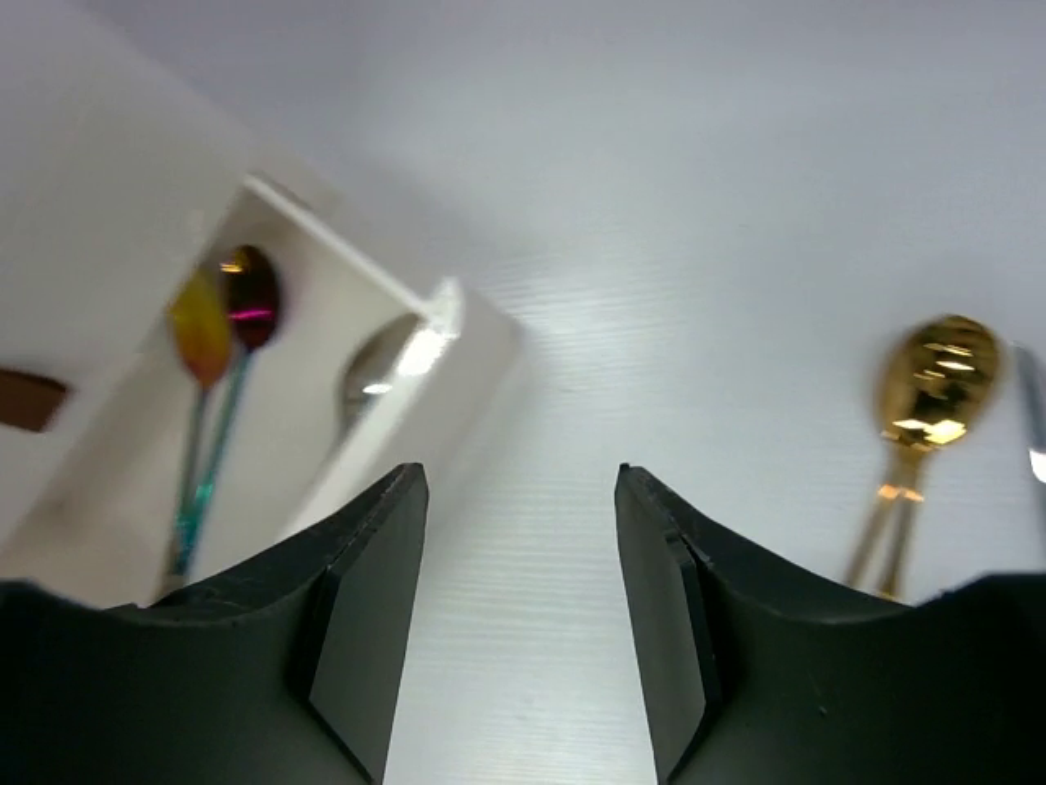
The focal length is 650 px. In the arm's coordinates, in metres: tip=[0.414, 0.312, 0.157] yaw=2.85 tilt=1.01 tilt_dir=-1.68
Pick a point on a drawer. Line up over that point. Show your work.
Drawer: at (438, 319)
Spot straight below the gripper: (614, 478)
Error right in the picture: about -0.054 m
Error up in the picture: about 0.060 m
Picture right, in the arm's axes = (cos(yaw), sin(yaw)) = (cos(2.85), sin(2.85)) = (-0.958, 0.287)
Picture up, in the arm's axes = (-sin(yaw), cos(yaw)) = (-0.287, -0.958)
Move = error right * picture right + error up * picture up = -0.054 * (-0.958, 0.287) + 0.060 * (-0.287, -0.958) = (0.035, -0.073) m
New position = tip + move = (0.414, 0.312) + (0.035, -0.073) = (0.449, 0.239) m
Length of the move = sqrt(0.035^2 + (-0.073)^2) = 0.081 m
Lined up already (within 0.02 m)? 0.081 >= 0.02, so no
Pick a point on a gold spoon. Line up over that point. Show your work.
Gold spoon: at (932, 394)
Spot straight below the gripper: (614, 478)
Error right in the picture: about 0.129 m
Error up in the picture: about 0.033 m
Picture right, in the arm's axes = (cos(yaw), sin(yaw)) = (cos(2.85), sin(2.85)) = (-0.958, 0.287)
Picture up, in the arm's axes = (-sin(yaw), cos(yaw)) = (-0.287, -0.958)
Move = error right * picture right + error up * picture up = 0.129 * (-0.958, 0.287) + 0.033 * (-0.287, -0.958) = (-0.133, 0.005) m
New position = tip + move = (0.414, 0.312) + (-0.133, 0.005) = (0.281, 0.317) m
Length of the move = sqrt((-0.133)^2 + 0.005^2) = 0.133 m
Lined up already (within 0.02 m)? 0.133 >= 0.02, so no
